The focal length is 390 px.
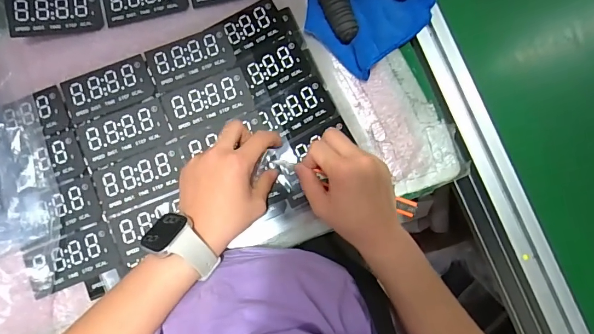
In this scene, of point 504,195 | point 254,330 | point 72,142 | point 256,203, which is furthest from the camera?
point 504,195

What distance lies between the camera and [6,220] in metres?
0.38

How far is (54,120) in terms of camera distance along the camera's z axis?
404mm

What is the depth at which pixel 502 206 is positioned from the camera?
1.479ft

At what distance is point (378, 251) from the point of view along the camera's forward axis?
1.177 ft

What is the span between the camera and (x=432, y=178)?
44.8 cm

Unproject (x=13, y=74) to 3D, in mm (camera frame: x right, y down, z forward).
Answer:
(-299, -98, 401)

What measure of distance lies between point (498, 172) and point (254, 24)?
0.32 metres

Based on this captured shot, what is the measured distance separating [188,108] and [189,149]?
0.147ft

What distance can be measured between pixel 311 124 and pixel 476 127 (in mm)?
194

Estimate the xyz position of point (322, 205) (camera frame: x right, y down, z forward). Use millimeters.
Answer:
(24, 37, 375)

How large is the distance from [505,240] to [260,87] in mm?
331

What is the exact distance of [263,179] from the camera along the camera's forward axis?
390mm

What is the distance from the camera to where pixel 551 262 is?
0.45 meters

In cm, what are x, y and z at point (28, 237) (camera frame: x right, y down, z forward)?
(-27.1, 7.2, 38.5)

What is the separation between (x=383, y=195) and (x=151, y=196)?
237 mm

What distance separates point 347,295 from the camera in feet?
1.10

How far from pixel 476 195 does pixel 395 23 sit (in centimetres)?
22.5

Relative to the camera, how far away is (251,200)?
357 mm

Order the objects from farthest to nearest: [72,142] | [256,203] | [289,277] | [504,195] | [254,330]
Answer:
[504,195] → [72,142] → [256,203] → [289,277] → [254,330]

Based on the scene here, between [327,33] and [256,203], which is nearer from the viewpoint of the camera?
[256,203]

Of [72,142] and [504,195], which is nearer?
[72,142]

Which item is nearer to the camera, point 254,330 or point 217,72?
point 254,330
